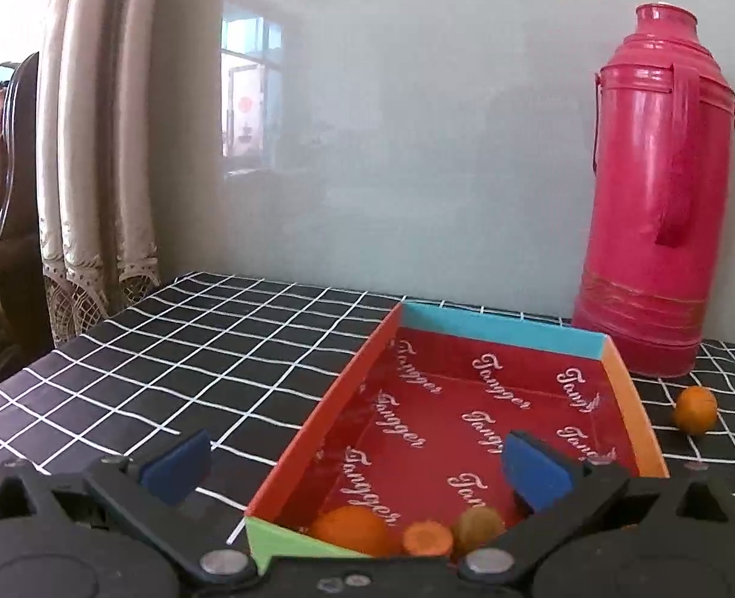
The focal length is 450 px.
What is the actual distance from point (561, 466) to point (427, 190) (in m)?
0.461

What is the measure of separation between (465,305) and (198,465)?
0.448 meters

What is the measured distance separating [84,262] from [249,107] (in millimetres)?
300

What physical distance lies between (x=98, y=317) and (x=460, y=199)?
494 millimetres

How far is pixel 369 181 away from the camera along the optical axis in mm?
540

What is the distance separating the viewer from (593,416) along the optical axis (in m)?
0.290

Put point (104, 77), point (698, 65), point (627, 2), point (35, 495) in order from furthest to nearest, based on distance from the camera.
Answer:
1. point (104, 77)
2. point (627, 2)
3. point (698, 65)
4. point (35, 495)

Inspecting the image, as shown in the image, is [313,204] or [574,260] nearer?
[574,260]

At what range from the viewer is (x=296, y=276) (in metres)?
0.601

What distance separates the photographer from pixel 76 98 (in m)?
0.446

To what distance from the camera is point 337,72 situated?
1.675 feet

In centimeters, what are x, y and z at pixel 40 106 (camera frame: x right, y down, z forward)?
(-44.1, -27.1, 45.0)

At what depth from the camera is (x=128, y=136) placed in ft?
1.679

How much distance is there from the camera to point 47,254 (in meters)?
0.500

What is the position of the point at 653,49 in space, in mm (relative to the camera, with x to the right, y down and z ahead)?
(253, -225, 292)

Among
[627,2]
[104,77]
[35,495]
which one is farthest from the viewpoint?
[104,77]

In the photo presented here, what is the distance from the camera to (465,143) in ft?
1.627

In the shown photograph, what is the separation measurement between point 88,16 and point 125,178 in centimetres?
24.3

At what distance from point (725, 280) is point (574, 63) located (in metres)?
0.325

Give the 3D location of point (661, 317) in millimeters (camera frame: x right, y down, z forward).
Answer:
(268, 12, 346)

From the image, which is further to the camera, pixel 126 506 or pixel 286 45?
pixel 286 45

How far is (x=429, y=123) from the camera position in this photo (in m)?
0.501

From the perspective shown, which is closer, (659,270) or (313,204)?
(659,270)
